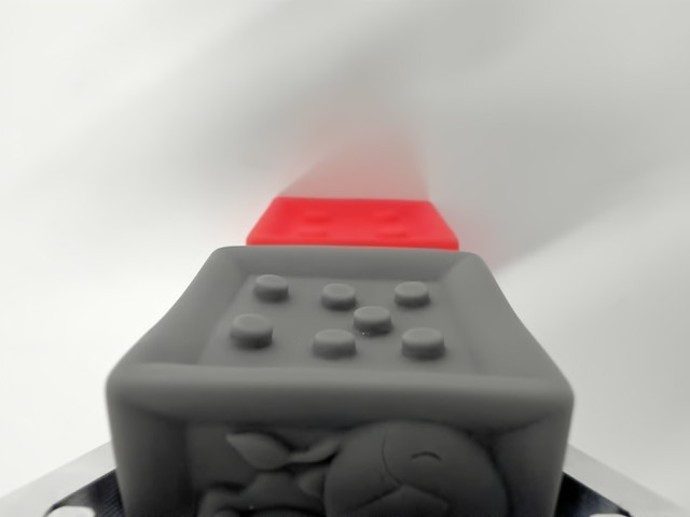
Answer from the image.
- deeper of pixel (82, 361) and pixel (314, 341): Pixel (82, 361)
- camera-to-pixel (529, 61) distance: 17.5cm
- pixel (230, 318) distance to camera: 8.5cm
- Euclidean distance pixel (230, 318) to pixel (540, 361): 4.6cm
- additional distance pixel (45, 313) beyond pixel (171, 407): 13.5cm
